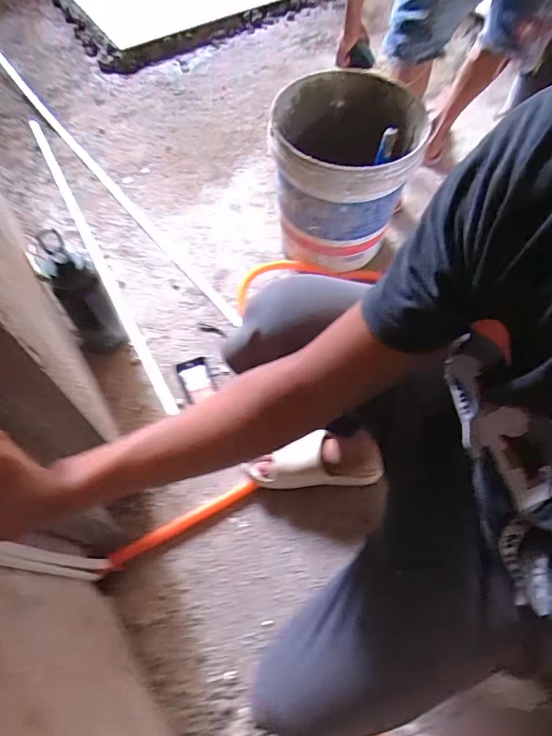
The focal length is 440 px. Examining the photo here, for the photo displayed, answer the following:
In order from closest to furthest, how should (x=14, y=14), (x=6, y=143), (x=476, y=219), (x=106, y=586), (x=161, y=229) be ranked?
(x=476, y=219), (x=106, y=586), (x=161, y=229), (x=6, y=143), (x=14, y=14)

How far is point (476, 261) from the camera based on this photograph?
0.268 metres

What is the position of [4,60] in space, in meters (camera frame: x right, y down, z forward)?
(-0.871, -0.989, 1.388)

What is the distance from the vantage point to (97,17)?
79.51 inches

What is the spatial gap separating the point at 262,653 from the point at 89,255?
0.929 m

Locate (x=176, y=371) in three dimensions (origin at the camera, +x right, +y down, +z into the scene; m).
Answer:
(-0.211, 0.007, 0.919)

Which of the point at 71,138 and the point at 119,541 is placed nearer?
the point at 119,541

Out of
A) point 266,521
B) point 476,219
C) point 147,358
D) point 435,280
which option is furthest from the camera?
point 147,358

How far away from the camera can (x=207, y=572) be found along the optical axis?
74.6 cm

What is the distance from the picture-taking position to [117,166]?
1.202m

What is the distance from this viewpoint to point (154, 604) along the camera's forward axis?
71.3 centimetres

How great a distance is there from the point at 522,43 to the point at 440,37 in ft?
0.662

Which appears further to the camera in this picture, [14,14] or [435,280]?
[14,14]

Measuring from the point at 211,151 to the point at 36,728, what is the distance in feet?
4.224

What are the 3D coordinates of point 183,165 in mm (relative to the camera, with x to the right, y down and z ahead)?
(-260, -568, 1221)

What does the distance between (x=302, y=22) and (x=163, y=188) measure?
2.539 ft

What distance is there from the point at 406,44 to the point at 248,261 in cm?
52.3

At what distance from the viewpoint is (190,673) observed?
0.676m

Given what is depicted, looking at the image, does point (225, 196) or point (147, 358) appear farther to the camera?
point (225, 196)

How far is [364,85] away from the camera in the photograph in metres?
0.886

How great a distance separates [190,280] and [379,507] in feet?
2.152

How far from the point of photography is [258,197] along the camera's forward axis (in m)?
1.146

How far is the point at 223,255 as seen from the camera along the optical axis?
1072mm
